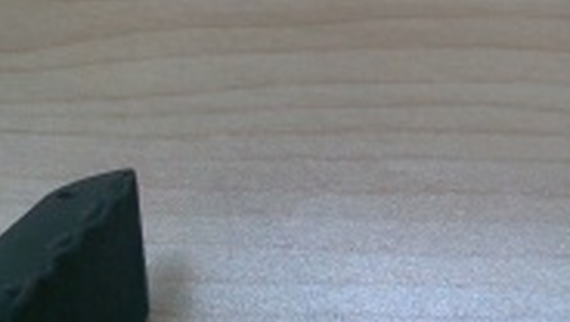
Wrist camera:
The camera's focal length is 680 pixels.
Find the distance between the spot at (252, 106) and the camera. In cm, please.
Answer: 12.4 centimeters.
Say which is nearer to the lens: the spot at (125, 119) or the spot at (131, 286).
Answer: The spot at (131, 286).
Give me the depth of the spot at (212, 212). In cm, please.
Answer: 11.4 centimeters.
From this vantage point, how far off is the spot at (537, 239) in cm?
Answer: 10.7 centimeters.
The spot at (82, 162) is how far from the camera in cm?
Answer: 12.1 centimeters.
